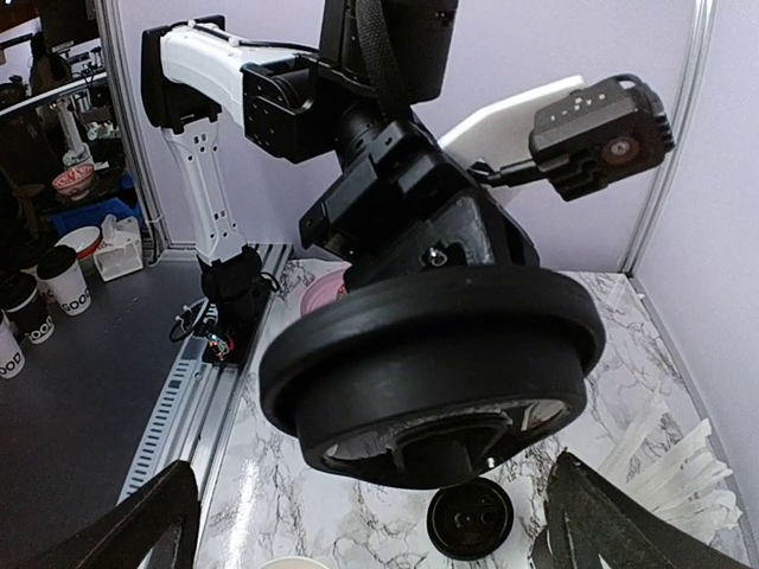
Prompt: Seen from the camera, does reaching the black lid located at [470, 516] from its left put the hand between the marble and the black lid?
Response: Yes

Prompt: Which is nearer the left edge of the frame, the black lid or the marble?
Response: The marble

